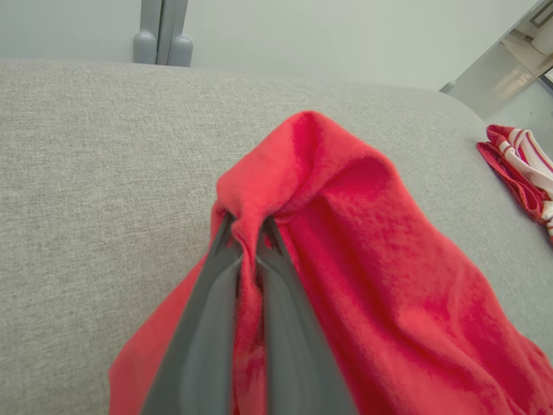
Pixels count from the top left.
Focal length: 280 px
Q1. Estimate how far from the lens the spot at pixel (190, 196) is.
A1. 17.7 centimeters

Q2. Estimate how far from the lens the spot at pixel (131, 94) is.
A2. 20.7 centimeters

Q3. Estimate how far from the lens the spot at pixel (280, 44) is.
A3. 60.4 centimeters

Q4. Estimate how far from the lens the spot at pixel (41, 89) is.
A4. 17.4 centimeters

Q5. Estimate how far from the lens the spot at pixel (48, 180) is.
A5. 14.2 centimeters

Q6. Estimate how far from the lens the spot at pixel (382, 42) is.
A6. 73.1 centimeters

